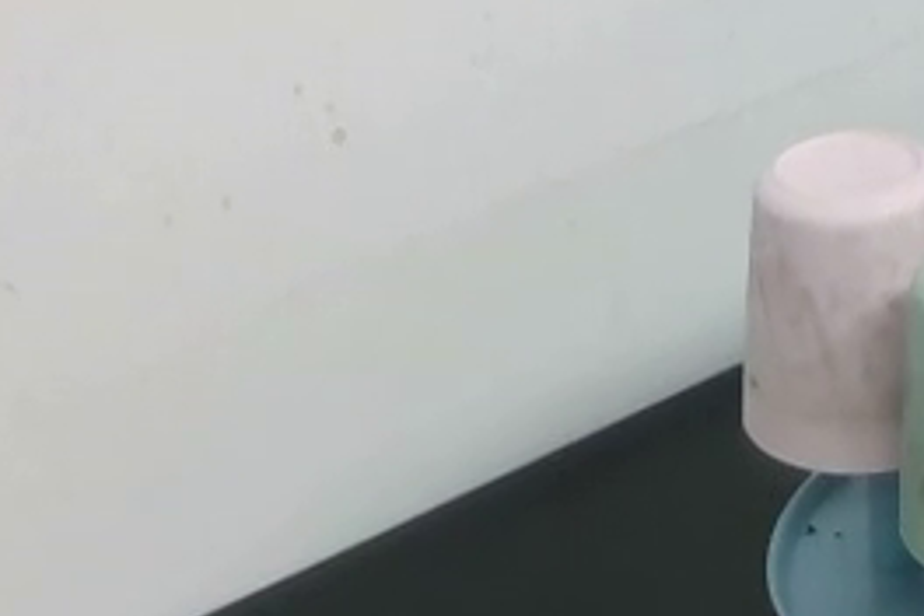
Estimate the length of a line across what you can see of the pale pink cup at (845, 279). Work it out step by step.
True size ≈ 10.8 cm
Opposite edges: (826, 472), (861, 131)
Size in pixels = √((861 - 826)² + (472 - 131)²) = 343 px
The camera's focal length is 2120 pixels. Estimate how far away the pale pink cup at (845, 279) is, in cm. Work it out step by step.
Depth = focal length × true size / size in pixels = 2120 × 10.8 / 343 = 66.8 cm
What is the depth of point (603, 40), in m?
0.747
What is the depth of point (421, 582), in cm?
74.7
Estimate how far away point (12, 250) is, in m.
0.645
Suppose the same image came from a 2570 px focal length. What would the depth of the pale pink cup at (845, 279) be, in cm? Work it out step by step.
Depth = focal length × true size / size in pixels = 2570 × 10.8 / 343 = 80.9 cm
